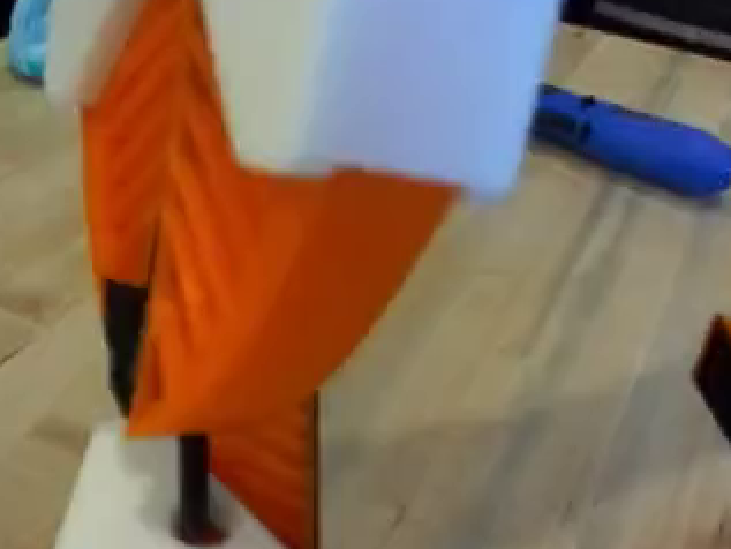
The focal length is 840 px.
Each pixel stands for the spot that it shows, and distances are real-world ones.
dist the point at (125,190) to the point at (517,56) ... 84mm
dist the point at (552,169) to the point at (413,344) ... 253mm
dist the point at (393,245) to the point at (5,370) ... 339mm
farther from lens, the point at (552,169) or the point at (413,344) ... The point at (552,169)
farther item, the point at (517,56) vs the point at (5,370) ... The point at (5,370)
